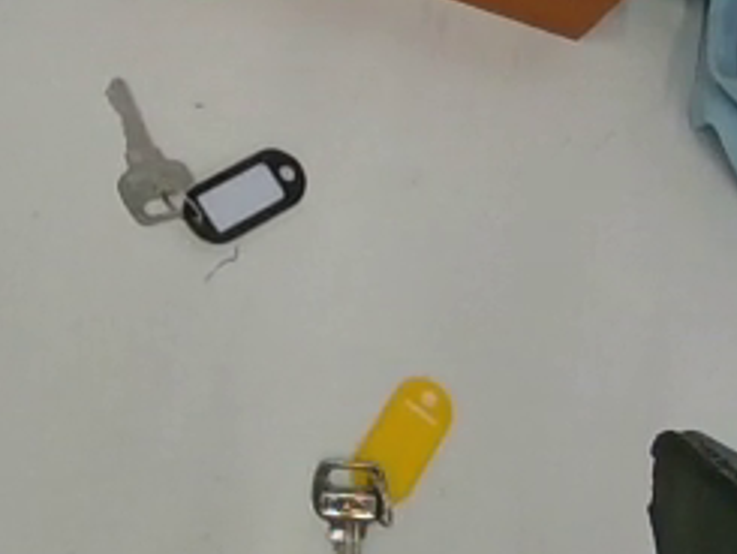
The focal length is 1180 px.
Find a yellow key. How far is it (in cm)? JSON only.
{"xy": [407, 435], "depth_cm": 39.1}
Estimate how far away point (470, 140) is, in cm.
43.9
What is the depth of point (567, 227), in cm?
44.2
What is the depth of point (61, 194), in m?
0.377
